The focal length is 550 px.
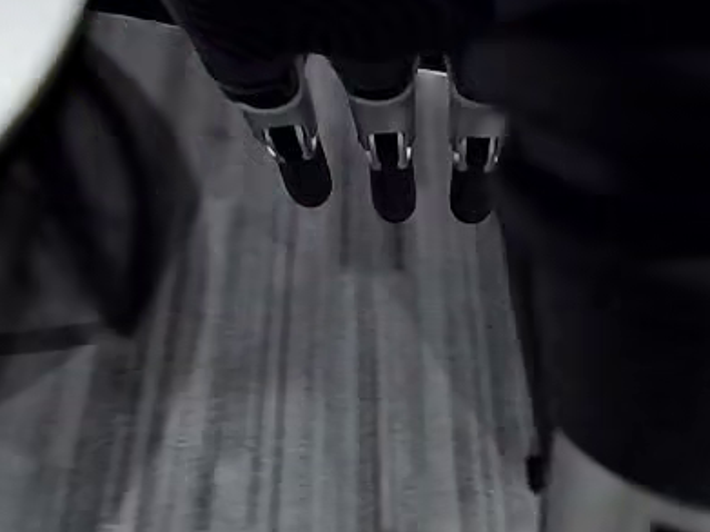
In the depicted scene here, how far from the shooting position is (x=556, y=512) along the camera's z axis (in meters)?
0.077

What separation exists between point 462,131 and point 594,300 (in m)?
0.096

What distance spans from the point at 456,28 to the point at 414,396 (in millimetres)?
605

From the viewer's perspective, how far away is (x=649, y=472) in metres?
0.065

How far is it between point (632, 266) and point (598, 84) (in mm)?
19

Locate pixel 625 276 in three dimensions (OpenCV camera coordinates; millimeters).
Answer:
(29, 1, 57)

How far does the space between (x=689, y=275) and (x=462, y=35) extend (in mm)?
37

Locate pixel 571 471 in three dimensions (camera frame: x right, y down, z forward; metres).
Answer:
(0.030, 0.029, 0.073)

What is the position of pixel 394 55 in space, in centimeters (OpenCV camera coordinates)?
(0.6, -3.2, 8.5)

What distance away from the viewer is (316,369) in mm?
647

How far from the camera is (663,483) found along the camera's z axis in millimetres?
64

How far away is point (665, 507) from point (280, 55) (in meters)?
0.088

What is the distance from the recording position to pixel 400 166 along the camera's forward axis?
0.194 m

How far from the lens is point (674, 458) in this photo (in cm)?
6.3

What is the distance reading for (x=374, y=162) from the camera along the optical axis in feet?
0.635

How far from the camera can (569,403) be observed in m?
0.071

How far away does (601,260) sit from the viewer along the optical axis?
0.059m
